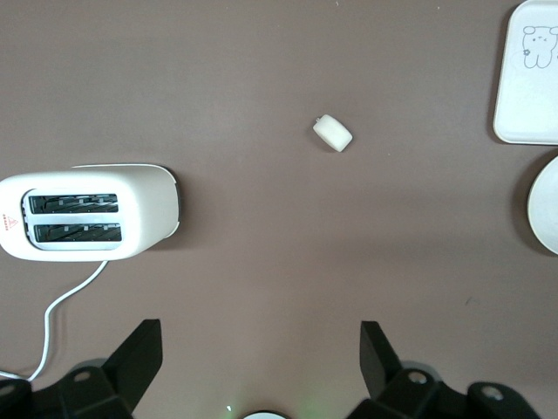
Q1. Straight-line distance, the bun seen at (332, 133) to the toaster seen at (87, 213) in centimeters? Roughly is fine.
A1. ~39 centimeters

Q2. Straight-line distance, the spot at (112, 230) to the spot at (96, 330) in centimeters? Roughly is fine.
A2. ~31 centimeters

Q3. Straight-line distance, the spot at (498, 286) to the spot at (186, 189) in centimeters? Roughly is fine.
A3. ~60 centimeters

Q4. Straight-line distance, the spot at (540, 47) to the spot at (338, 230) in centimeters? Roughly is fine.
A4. ~44 centimeters

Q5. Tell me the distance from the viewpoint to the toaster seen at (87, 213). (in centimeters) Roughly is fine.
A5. The toaster seen at (87, 213) sits about 47 centimeters away.

